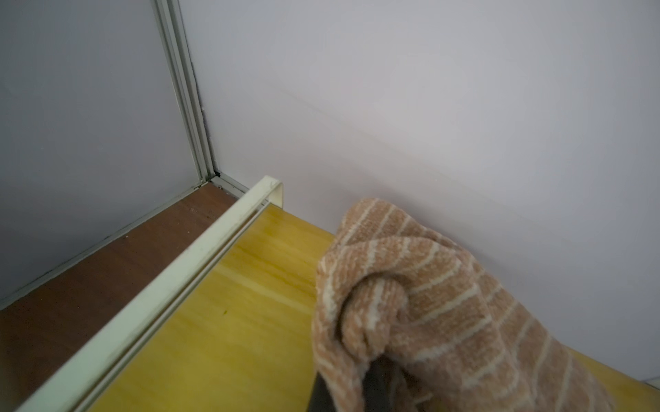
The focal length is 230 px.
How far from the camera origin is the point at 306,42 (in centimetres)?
34.1

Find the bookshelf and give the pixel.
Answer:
[232, 320]

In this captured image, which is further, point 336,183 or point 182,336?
point 336,183

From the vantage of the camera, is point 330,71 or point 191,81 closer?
point 330,71

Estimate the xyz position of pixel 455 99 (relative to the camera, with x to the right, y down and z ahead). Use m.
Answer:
(0.154, -0.123, 0.289)

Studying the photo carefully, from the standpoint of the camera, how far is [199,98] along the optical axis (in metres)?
0.513

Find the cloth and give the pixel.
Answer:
(445, 291)

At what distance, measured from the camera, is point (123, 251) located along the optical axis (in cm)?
46.0

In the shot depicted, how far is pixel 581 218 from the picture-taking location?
294mm

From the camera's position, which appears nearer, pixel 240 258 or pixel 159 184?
pixel 240 258

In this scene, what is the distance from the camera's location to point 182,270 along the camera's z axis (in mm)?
129

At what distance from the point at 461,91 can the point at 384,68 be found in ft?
0.330

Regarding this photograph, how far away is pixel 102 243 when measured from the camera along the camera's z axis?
475 mm

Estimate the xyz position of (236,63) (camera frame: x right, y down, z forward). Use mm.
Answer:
(-174, -241, 418)

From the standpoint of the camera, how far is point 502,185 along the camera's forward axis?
1.037 feet

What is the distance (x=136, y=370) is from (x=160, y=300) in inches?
1.09

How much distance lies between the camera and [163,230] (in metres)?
0.506

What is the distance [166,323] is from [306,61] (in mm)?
358

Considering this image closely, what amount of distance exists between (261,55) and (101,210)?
42.9 cm
